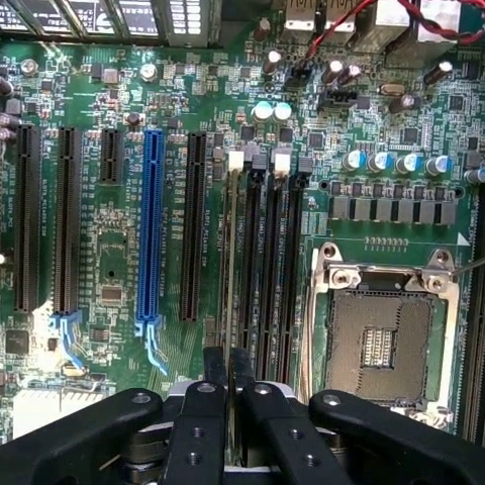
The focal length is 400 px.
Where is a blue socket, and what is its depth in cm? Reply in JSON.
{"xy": [151, 232], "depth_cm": 18.9}
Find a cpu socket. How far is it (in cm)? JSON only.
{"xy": [380, 344], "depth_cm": 19.7}
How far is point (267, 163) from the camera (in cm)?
19.2
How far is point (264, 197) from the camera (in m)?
0.193
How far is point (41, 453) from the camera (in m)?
0.079
